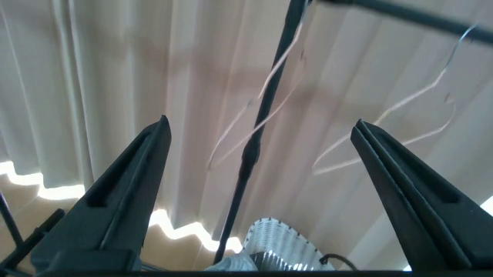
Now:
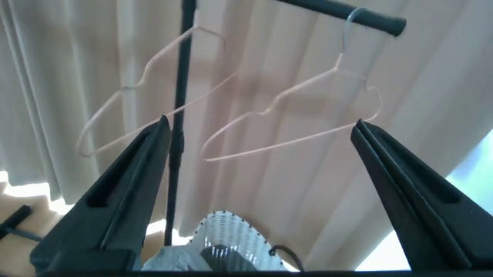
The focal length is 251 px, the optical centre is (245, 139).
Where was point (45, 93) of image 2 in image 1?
[93, 99]
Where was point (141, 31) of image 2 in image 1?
[195, 40]
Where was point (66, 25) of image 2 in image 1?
[121, 32]
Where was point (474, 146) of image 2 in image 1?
out of view
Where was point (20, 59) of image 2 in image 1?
[71, 66]
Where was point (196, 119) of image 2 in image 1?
[240, 125]
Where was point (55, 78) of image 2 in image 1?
[105, 84]
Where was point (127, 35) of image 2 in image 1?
[181, 42]
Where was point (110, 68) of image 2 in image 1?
[161, 75]
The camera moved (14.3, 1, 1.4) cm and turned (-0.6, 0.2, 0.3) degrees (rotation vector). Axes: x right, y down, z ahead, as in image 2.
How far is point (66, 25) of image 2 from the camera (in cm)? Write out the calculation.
In image 1: (121, 32)
Lens distortion: small
Without the rotation = (121, 32) rotated by (0.6, -0.2, -0.3) degrees = (119, 29)
Parallax in x = 119 - 66 = 53 px
Pixels from centre = 119 - 245 = -126 px
Depth = (focal length * move right - pixels from centre * move ahead) / parallax = (251 * 14.3 - (-126) * 1.4) / 53 = (3589.3 - (-176.4)) / 53 = 3765.7 / 53 = 71.1 cm
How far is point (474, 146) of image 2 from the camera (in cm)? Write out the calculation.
In image 1: out of view, so can't triangulate
Estimated depth ≈ 67.0 cm
